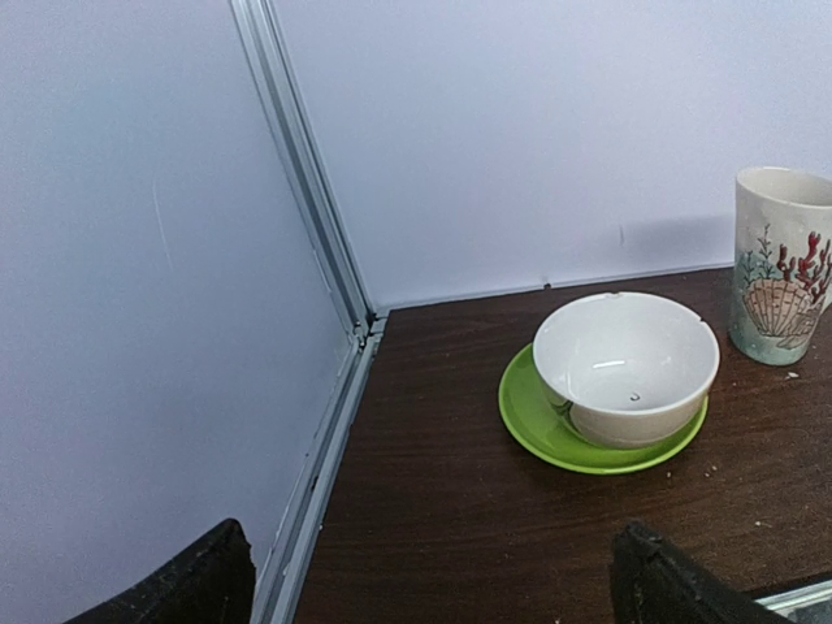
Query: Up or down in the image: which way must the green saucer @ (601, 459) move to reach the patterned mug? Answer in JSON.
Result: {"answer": "up"}
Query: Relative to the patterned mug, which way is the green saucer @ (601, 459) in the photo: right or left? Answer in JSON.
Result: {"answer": "left"}
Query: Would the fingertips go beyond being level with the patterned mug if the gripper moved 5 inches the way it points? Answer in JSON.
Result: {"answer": false}
